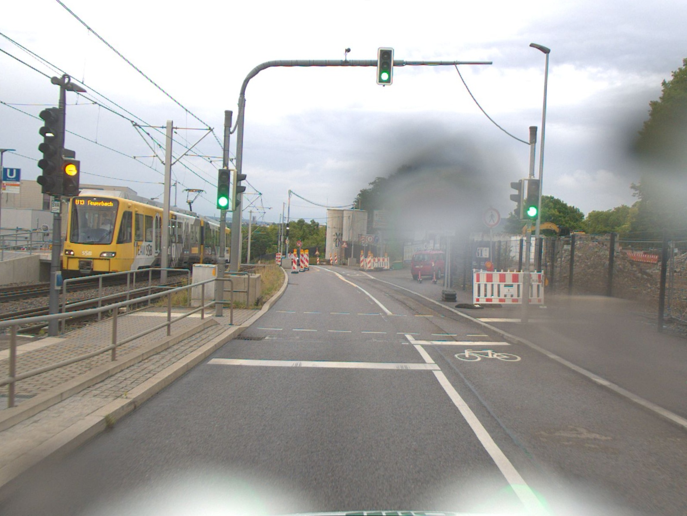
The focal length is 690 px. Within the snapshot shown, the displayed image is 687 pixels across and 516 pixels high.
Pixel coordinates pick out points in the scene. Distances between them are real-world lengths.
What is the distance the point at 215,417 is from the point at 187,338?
15.1 feet

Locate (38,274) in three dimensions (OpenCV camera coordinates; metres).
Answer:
(-12.60, 0.66, 29.06)

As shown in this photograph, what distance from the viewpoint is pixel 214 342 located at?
35.5 ft

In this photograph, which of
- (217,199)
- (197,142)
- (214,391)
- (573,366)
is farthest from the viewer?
(197,142)

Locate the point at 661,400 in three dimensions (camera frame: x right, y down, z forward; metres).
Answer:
(3.32, 1.41, 7.14)

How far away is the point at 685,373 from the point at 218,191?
10.3m

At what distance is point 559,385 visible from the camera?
27.2 ft

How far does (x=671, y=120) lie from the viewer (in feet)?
232

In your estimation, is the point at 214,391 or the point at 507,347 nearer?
the point at 214,391

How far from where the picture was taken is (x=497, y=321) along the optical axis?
15.8 metres

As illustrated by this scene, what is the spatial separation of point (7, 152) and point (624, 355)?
2735 centimetres

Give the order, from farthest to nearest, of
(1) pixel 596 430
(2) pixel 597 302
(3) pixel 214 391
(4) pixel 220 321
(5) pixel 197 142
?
(5) pixel 197 142 → (2) pixel 597 302 → (4) pixel 220 321 → (3) pixel 214 391 → (1) pixel 596 430

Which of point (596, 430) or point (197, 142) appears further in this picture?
point (197, 142)

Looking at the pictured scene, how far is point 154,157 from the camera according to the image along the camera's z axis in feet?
112

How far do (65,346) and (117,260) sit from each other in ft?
61.2

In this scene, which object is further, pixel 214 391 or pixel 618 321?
pixel 618 321

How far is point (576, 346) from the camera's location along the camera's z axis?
11352 mm

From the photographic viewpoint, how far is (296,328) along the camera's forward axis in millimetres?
14134

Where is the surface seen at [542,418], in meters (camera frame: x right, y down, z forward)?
(1.92, 1.47, 6.65)

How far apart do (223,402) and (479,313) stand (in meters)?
11.8

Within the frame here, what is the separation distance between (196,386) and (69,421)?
219 centimetres

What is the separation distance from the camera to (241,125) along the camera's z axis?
19297 millimetres

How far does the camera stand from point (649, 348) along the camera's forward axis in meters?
11.2
